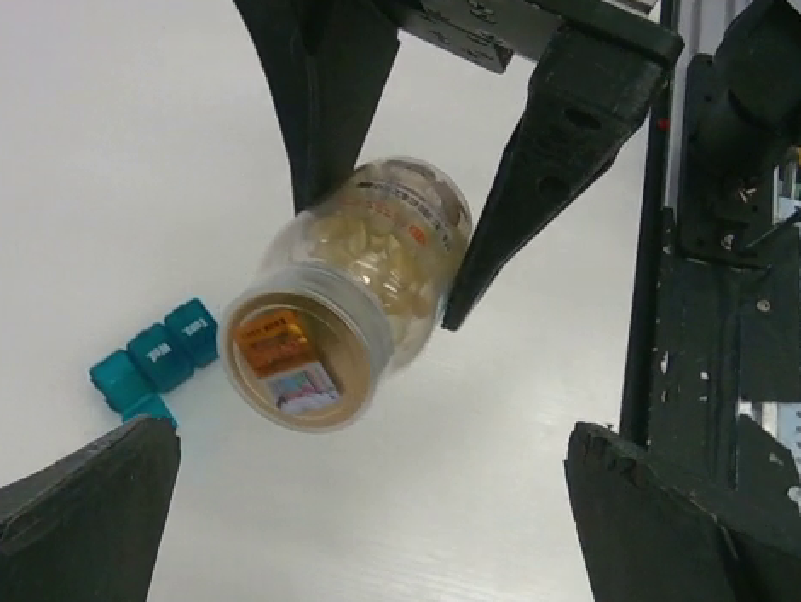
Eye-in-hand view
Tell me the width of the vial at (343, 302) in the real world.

About 5.1 cm.

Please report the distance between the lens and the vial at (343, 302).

About 15.7 cm.

